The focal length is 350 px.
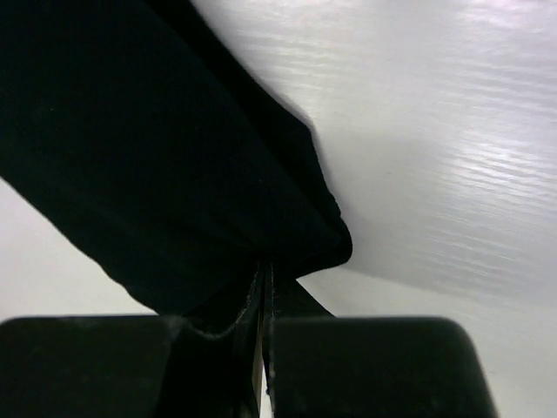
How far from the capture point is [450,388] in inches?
1.17

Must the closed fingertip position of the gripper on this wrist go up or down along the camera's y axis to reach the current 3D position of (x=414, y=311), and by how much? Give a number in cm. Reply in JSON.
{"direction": "down", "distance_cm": 2.4}

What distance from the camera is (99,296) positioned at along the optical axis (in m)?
0.221

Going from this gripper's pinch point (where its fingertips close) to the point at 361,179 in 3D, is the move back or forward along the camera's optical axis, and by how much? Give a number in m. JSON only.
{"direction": "back", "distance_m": 0.023}

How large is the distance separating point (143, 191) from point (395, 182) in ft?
0.349

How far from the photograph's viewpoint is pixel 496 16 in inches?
3.59

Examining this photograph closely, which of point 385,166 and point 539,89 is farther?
point 385,166

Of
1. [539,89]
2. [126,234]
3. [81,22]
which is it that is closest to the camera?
[539,89]

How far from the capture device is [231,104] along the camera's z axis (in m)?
0.123

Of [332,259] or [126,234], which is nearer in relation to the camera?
[332,259]

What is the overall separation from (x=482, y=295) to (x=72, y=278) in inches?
9.09

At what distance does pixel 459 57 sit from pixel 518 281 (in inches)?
3.36

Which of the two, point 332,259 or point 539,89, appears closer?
point 539,89

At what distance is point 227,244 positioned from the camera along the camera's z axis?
6.15 inches

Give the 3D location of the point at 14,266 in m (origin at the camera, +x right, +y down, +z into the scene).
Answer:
(-0.183, 0.038, 0.234)

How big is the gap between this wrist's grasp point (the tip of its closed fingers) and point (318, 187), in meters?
0.039

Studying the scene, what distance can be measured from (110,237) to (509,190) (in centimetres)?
17.8

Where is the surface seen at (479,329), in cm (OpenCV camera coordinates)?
(8.4, 5.0, 14.3)

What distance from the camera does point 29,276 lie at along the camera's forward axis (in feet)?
0.772

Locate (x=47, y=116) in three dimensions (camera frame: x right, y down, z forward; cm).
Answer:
(-10.0, -4.1, 14.6)

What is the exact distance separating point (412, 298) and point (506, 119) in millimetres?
79

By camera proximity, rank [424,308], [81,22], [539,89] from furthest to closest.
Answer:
[424,308] → [81,22] → [539,89]

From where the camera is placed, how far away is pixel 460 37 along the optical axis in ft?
0.315

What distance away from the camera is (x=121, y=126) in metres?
0.139

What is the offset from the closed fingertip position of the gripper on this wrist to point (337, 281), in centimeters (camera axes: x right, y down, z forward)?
(3.1, 1.2, 0.6)

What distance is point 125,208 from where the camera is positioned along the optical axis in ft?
0.527
